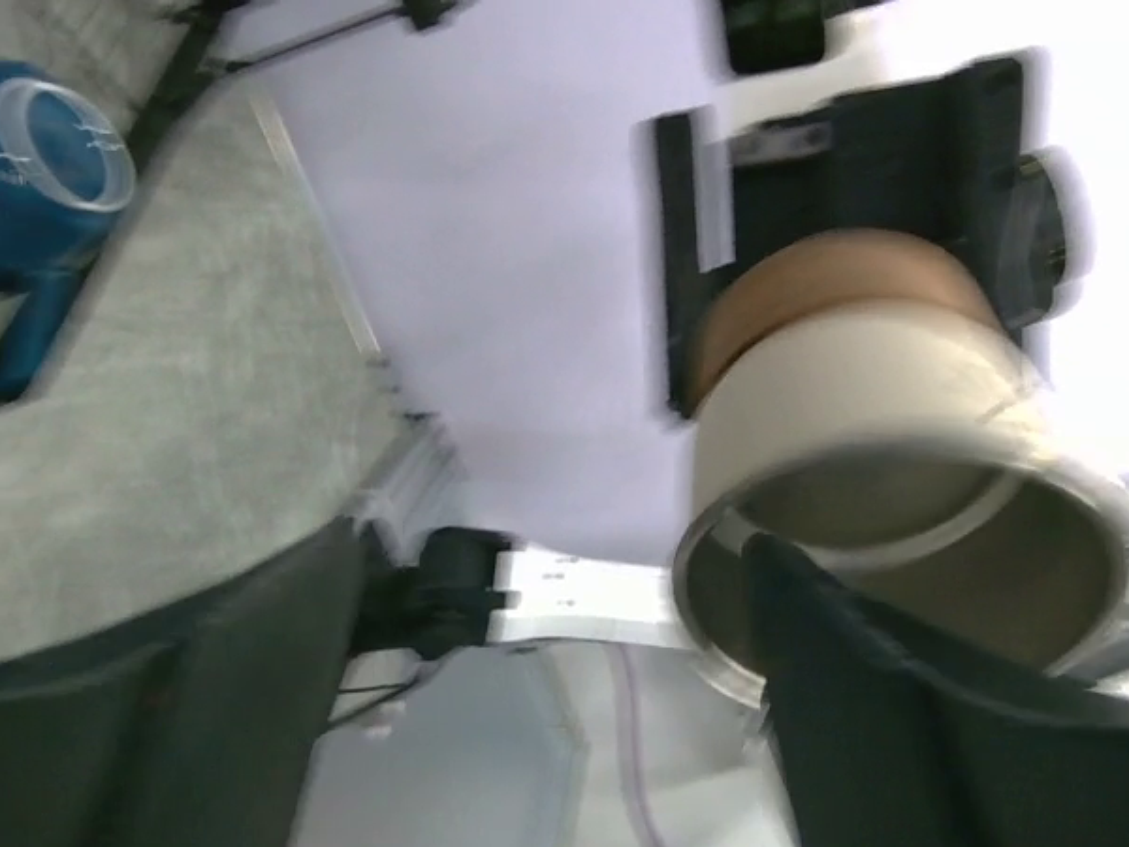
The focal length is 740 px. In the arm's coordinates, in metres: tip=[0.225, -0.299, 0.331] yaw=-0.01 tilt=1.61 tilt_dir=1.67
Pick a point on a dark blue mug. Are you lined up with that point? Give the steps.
Dark blue mug: at (59, 179)
Spot straight below the gripper: (551, 543)
Error right in the picture ≈ -0.072 m
Error up in the picture ≈ 0.158 m
Picture right, in the arm's axes = (cos(yaw), sin(yaw)) = (cos(-0.01), sin(-0.01)) = (1.000, -0.010)
Picture up, in the arm's axes = (-sin(yaw), cos(yaw)) = (0.010, 1.000)
Move = error right * picture right + error up * picture up = -0.072 * (1.000, -0.010) + 0.158 * (0.010, 1.000) = (-0.070, 0.159) m
Goal = tip + move = (0.225, -0.299) + (-0.070, 0.159) = (0.155, -0.140) m
Length of the move = sqrt((-0.070)^2 + 0.159^2) = 0.174 m
Lined up (within 0.02 m)? 0.174 >= 0.02, so no
